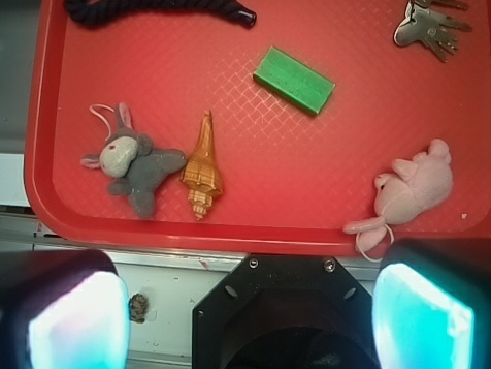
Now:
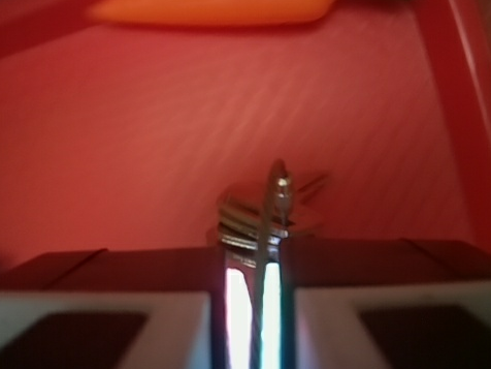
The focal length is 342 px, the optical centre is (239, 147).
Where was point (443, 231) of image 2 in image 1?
[478, 69]
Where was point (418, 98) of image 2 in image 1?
[478, 7]
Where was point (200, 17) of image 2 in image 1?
out of view
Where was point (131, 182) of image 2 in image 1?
[340, 1]
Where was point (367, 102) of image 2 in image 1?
[456, 1]
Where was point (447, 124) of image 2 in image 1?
[489, 21]
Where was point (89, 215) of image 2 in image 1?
[315, 10]
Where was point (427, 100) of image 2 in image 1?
[482, 9]
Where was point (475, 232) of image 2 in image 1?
out of view
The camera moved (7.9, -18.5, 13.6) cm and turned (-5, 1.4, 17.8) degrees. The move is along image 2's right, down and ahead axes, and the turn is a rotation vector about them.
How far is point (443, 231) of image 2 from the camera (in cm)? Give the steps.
In image 1: (478, 69)
Lens distortion: too large to triangulate
Estimated depth: about 13.9 cm
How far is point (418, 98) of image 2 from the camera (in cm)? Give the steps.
In image 1: (478, 7)
Lens distortion: too large to triangulate
Estimated depth: about 13.7 cm
